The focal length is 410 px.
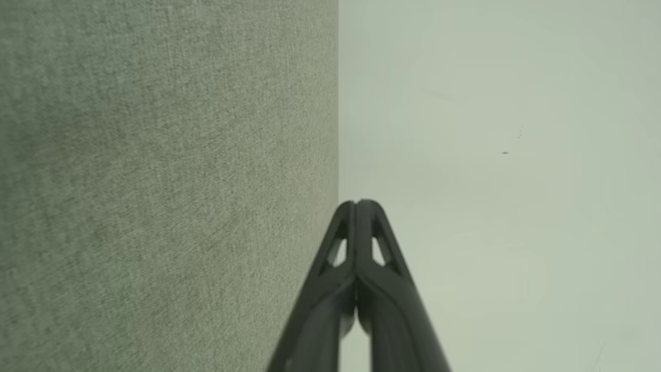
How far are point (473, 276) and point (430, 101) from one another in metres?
0.20

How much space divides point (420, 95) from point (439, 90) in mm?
19

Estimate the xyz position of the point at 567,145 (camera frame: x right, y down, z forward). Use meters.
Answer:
(0.231, -0.039, 0.386)

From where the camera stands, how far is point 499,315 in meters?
0.47

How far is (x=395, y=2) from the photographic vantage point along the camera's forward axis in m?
0.39

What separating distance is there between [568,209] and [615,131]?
3.42 inches

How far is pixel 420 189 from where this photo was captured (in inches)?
17.45

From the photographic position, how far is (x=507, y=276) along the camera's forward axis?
0.45m

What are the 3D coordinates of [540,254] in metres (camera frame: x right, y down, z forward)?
(0.222, 0.073, 0.425)

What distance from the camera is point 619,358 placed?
42.6 centimetres

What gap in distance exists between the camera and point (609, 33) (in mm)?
344

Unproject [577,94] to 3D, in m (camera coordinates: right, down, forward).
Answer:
(0.232, -0.086, 0.369)

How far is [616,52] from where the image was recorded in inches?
13.65

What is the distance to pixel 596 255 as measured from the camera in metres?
0.40

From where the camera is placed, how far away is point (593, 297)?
413mm

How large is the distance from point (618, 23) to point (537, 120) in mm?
106
